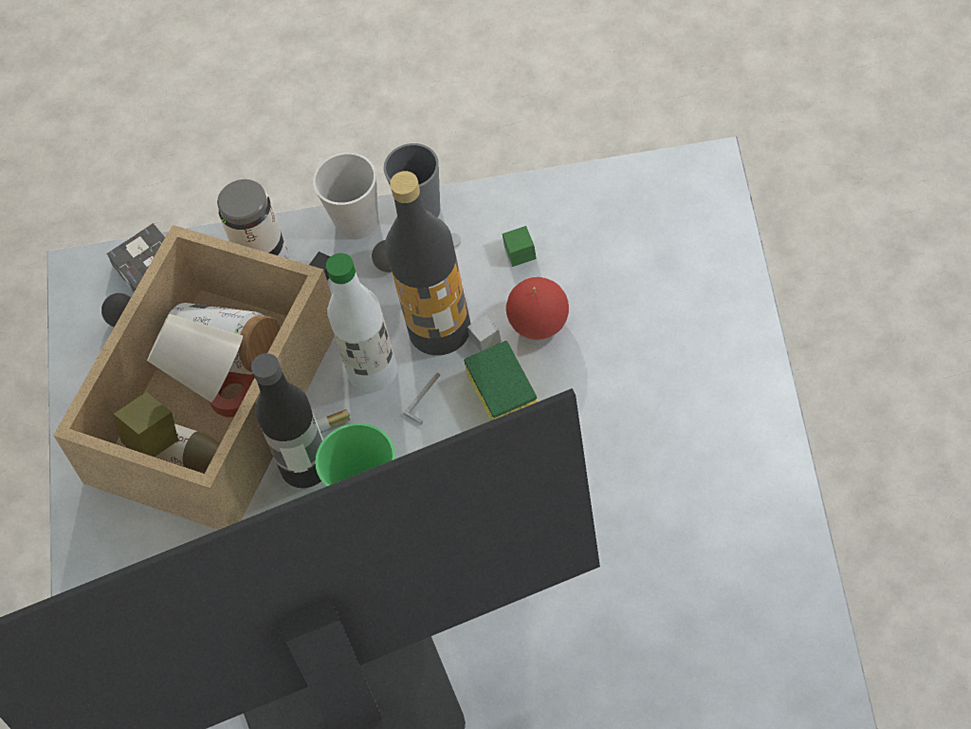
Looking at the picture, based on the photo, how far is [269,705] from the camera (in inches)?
85.52

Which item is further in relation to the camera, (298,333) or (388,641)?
(298,333)

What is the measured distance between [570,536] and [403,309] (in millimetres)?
428

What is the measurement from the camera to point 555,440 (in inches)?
72.79

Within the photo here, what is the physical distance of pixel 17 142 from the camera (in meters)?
3.828

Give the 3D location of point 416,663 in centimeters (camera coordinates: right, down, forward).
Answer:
(-7.5, 32.6, 217.8)

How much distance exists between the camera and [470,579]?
6.621 feet

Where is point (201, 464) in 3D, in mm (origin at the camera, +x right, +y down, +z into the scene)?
(-328, 115, 2308)

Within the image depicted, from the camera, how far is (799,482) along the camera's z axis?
224.9 cm

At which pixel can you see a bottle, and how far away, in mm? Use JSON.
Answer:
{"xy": [286, 423], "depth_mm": 2190}

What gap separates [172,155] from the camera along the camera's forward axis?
377.2cm

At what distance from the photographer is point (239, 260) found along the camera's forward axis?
92.74 inches

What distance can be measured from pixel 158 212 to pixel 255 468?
4.937 feet

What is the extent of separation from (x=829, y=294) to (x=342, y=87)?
40.10 inches

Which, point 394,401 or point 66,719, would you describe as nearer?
point 66,719

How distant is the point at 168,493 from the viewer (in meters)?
2.259

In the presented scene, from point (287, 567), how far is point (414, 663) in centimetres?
37.1

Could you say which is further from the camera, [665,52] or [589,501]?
[665,52]

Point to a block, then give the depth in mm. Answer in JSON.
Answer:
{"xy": [519, 246], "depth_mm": 2414}
